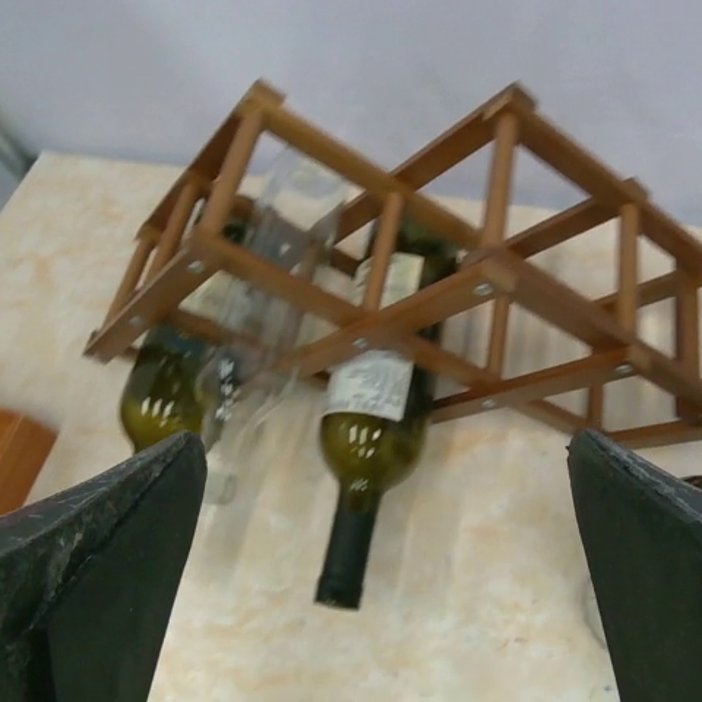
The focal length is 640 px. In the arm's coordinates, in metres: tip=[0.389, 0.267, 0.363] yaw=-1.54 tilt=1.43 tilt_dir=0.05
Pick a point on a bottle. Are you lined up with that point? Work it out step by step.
Bottle: at (379, 394)
Spot straight below the gripper: (463, 645)
Error right in the picture ≈ -0.041 m
Error up in the picture ≈ 0.134 m
Picture right, in the arm's axes = (cos(yaw), sin(yaw)) = (cos(-1.54), sin(-1.54)) = (0.031, -1.000)
Picture up, in the arm's axes = (-sin(yaw), cos(yaw)) = (1.000, 0.031)
Move = error right × picture right + error up × picture up = -0.041 × (0.031, -1.000) + 0.134 × (1.000, 0.031) = (0.133, 0.045) m
New position = tip + move = (0.389, 0.267) + (0.133, 0.045) = (0.522, 0.312) m
Distance to move = √(0.133² + 0.045²) = 0.140 m
Lined up (within 0.02 m)? 0.140 ≥ 0.02, so no
